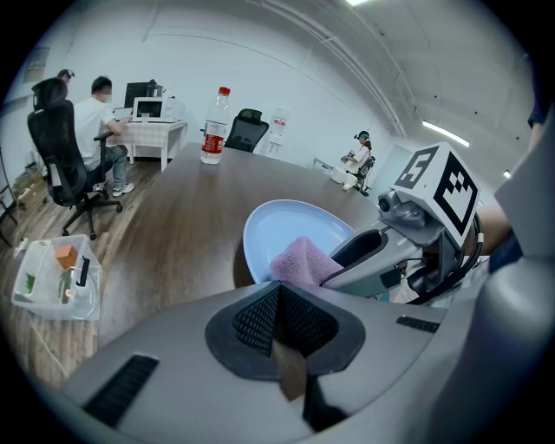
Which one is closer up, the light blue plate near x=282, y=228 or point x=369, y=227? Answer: point x=369, y=227
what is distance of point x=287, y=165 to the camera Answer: 28.0 inches
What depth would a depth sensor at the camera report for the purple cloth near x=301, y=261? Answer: 4.9 inches
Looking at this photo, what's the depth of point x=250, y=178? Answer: 15.0 inches
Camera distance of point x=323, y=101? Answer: 86.4 inches
